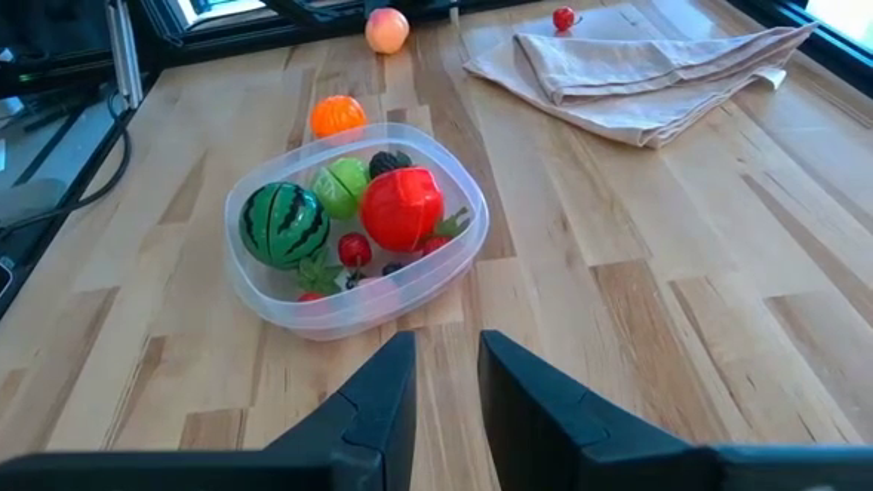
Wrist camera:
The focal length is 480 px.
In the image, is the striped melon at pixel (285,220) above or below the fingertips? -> Above.
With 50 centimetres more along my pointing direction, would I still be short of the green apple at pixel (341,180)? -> No.
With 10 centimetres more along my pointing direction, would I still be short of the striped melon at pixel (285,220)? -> Yes.
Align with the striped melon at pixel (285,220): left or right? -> Left.
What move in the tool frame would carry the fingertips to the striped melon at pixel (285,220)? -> Left: 8.9 centimetres / down: 2.1 centimetres / forward: 19.9 centimetres.
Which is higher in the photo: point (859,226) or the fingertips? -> Point (859,226).
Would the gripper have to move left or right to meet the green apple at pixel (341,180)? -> Left.
